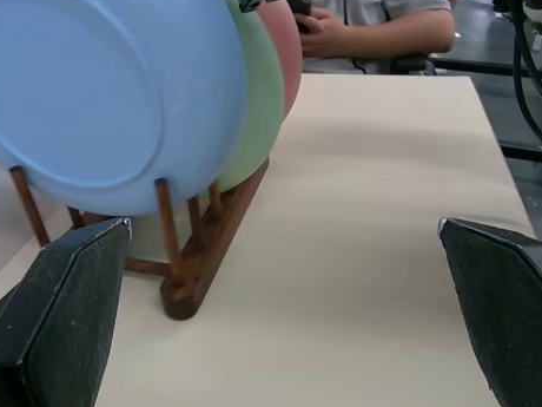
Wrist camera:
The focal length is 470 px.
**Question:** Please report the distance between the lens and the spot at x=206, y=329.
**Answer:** 28.6 cm

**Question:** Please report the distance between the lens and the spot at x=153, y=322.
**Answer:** 29.1 cm

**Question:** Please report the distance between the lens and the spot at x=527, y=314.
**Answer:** 7.4 cm

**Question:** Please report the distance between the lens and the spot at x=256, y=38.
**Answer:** 28.7 cm

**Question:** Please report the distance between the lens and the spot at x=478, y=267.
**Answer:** 8.9 cm

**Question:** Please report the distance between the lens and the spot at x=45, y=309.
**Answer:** 6.2 cm

